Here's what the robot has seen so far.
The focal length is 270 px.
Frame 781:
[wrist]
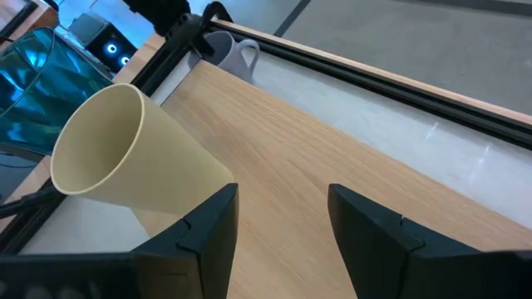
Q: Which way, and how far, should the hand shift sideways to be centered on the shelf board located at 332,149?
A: Probably 5.0cm to the right.
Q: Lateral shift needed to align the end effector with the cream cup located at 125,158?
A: 8.6cm to the left, roughly.
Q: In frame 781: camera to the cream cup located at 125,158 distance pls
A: It's about 14.5cm away.
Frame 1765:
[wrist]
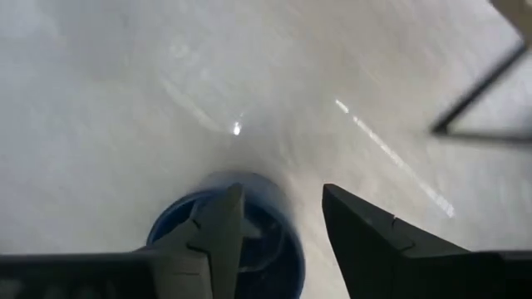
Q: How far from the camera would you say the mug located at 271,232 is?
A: Around 23.1cm.
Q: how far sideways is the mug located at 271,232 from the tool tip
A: 0.5cm to the left, approximately.
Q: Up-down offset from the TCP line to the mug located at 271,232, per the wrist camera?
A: 9.2cm down relative to the gripper axis.
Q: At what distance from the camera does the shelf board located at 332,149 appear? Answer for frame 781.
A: Depth: 24.2cm.
